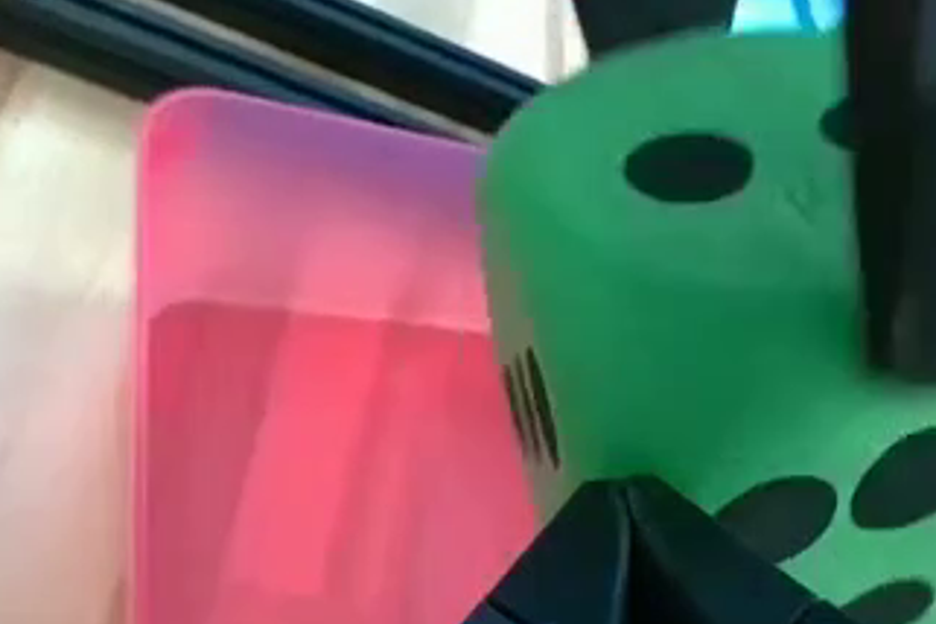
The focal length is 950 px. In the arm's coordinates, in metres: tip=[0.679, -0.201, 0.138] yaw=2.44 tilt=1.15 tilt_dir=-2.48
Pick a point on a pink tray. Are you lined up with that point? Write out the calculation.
Pink tray: pixel (333, 497)
Going straight down, the gripper lands at: (641, 530)
Offset right in the image ≈ -0.014 m
Offset up in the image ≈ 0.084 m
Image right, in the arm's axes = (cos(yaw), sin(yaw)) = (cos(2.44), sin(2.44)) = (-0.764, 0.645)
Image up, in the arm's axes = (-sin(yaw), cos(yaw)) = (-0.645, -0.764)
Move = offset right × image right + offset up × image up = -0.014 × (-0.764, 0.645) + 0.084 × (-0.645, -0.764) = (-0.043, -0.073) m
Target = tip + move = (0.679, -0.201) + (-0.043, -0.073) = (0.636, -0.274) m
Length of the move = √((-0.043)² + (-0.073)²) = 0.085 m
Lined up (within 0.02 m)? 0.085 ≥ 0.02, so no
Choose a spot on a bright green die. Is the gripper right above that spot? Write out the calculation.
Bright green die: pixel (922, 494)
Going straight down, the gripper lands at: (641, 530)
Offset right in the image ≈ 0.032 m
Offset up in the image ≈ 0.006 m
Image right, in the arm's axes = (cos(yaw), sin(yaw)) = (cos(2.44), sin(2.44)) = (-0.764, 0.645)
Image up, in the arm's axes = (-sin(yaw), cos(yaw)) = (-0.645, -0.764)
Move = offset right × image right + offset up × image up = 0.032 × (-0.764, 0.645) + 0.006 × (-0.645, -0.764) = (-0.028, 0.016) m
Target = tip + move = (0.679, -0.201) + (-0.028, 0.016) = (0.651, -0.185) m
Length of the move = √((-0.028)² + 0.016²) = 0.032 m
Lined up (within 0.02 m)? 0.032 ≥ 0.02, so no
